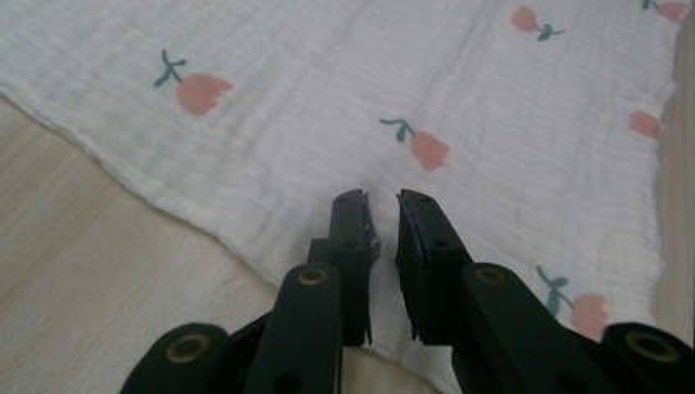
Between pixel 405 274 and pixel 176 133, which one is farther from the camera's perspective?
pixel 176 133

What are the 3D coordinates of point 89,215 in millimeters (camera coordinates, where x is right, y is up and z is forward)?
(-76, -5, 103)

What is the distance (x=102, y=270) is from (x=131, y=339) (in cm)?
2.1

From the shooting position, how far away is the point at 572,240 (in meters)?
0.134

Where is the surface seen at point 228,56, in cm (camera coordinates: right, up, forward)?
(-4.5, 5.3, 13.5)

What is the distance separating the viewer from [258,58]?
137mm

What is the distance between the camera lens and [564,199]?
0.461 feet

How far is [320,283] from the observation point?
0.221 feet

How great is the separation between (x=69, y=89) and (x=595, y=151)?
204 millimetres

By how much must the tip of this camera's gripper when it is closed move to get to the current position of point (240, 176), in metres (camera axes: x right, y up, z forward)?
(-0.045, 0.014, 0.004)

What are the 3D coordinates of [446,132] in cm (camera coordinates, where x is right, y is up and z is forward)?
(3.9, 2.6, 14.2)

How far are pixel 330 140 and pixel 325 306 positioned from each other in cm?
7.9

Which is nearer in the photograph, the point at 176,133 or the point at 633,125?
the point at 176,133

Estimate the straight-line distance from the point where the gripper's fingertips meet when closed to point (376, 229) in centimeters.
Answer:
1.3

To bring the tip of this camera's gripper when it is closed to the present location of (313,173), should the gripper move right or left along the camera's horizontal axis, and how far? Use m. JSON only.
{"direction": "left", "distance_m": 0.021}

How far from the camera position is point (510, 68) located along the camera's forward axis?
6.44 inches

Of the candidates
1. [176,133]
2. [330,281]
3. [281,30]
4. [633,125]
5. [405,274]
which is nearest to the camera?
[330,281]

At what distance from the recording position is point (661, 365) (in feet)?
0.166

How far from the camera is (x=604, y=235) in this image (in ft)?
0.452

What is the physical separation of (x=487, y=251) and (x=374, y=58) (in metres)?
0.089

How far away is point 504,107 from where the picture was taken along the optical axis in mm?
153

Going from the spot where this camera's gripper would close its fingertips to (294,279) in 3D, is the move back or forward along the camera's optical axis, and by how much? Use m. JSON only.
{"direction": "back", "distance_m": 0.045}

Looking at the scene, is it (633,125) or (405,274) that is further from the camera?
(633,125)

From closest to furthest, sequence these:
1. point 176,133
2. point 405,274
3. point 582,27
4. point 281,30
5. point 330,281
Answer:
point 330,281
point 405,274
point 176,133
point 281,30
point 582,27

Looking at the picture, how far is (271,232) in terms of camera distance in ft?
0.369

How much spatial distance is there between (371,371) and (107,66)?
5.24 inches
